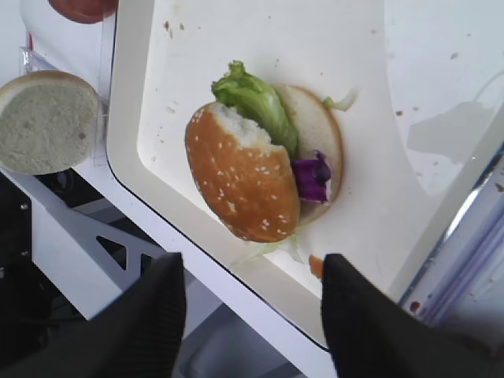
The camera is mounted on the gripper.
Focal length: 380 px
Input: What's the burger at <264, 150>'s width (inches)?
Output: 3.7 inches
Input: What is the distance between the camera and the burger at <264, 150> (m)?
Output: 0.183 meters
